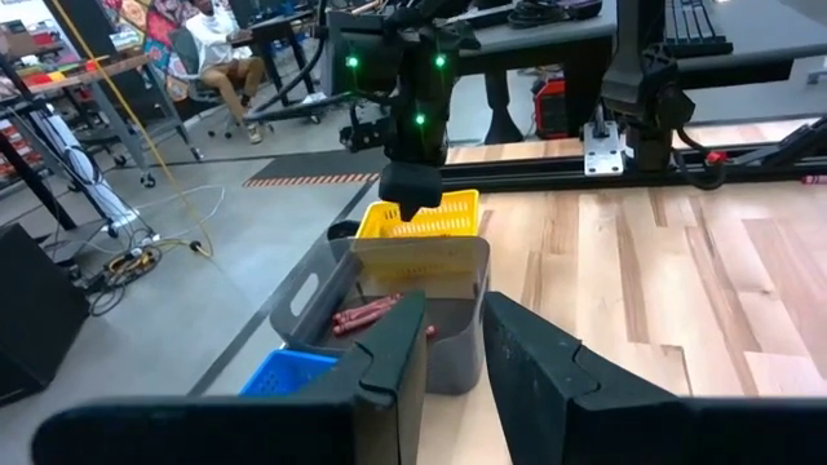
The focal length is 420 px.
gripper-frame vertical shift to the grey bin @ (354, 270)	down: 16cm
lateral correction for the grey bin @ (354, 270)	left: 9cm
